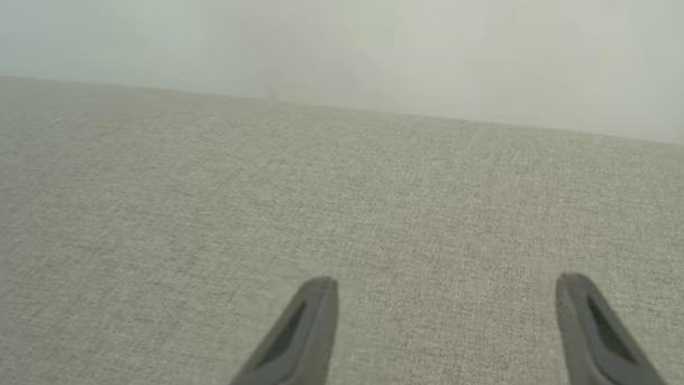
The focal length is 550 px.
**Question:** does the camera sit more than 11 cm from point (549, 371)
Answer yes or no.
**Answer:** yes

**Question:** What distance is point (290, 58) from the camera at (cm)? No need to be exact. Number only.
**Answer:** 54

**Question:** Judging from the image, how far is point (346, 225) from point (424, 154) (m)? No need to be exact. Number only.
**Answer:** 0.08

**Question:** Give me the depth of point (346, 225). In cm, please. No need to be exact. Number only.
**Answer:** 25

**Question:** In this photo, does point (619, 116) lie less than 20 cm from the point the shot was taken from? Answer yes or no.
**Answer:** no

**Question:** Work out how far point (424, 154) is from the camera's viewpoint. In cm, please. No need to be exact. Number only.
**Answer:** 30

